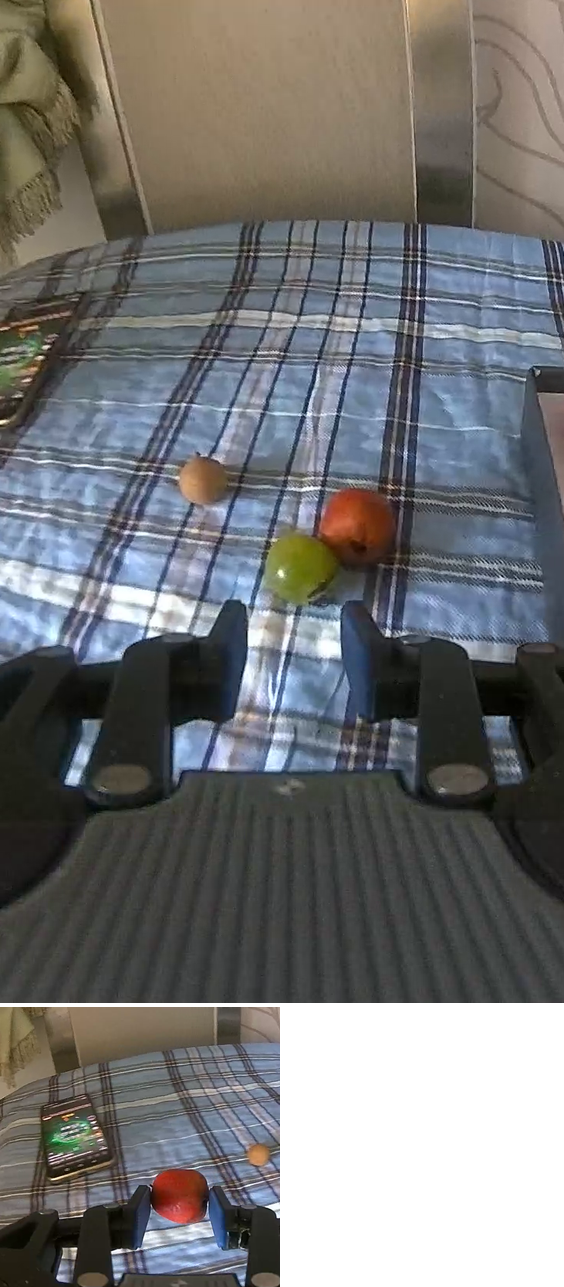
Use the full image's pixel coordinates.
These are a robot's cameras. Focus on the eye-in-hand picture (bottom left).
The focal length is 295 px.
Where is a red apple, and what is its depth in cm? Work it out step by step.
Location: (179, 1201)
Edges: (179, 1223), (180, 1169)
Apparent size = sqrt((180 - 179)^2 + (1223 - 1169)^2) = 54 px
Real size ≈ 2.9 cm
Depth = focal length * real size / apparent size = 295 * 2.9 / 54 = 15.8 cm
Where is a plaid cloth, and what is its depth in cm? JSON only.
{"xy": [220, 1082], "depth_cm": 45.5}
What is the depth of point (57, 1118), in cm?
37.9
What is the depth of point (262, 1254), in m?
0.07
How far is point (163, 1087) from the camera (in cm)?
44.3
